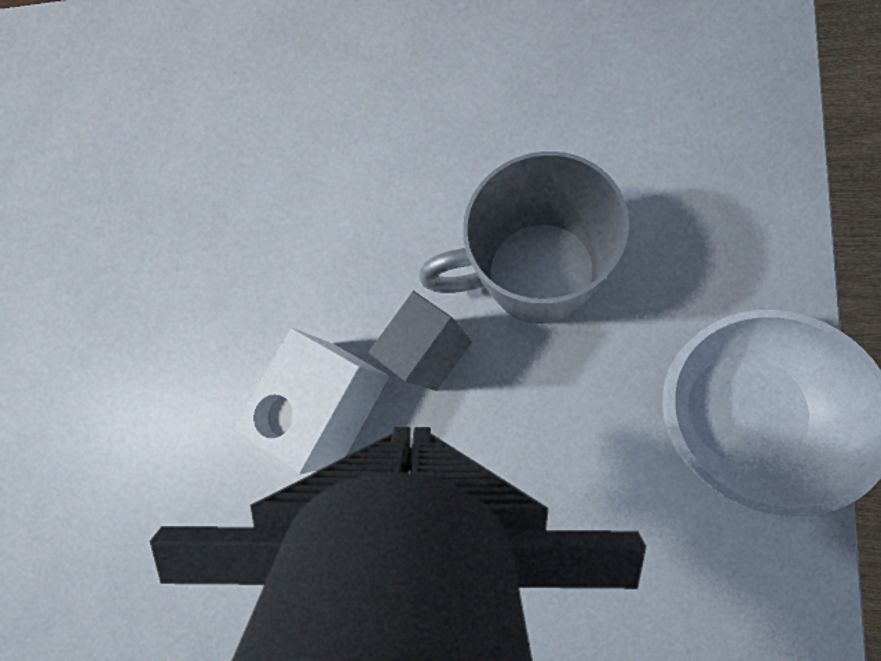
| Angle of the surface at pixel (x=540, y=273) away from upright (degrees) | 90 |
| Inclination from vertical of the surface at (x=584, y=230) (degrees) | 6 |
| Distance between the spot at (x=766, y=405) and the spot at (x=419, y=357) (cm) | 19.0 |
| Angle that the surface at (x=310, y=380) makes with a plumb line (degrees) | 90 |
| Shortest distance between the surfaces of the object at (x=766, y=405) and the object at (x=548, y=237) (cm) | 5.2 |
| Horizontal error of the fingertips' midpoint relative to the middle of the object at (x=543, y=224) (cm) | 11.2 |
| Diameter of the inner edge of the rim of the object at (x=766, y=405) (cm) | 9.0 |
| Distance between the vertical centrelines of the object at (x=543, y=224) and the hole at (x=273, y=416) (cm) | 17.3 |
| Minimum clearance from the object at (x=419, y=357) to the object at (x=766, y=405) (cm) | 10.8 |
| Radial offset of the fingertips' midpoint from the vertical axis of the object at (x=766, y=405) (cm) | 15.8 |
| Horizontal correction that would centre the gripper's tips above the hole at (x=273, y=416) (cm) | 9.7 |
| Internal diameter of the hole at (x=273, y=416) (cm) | 2.4 |
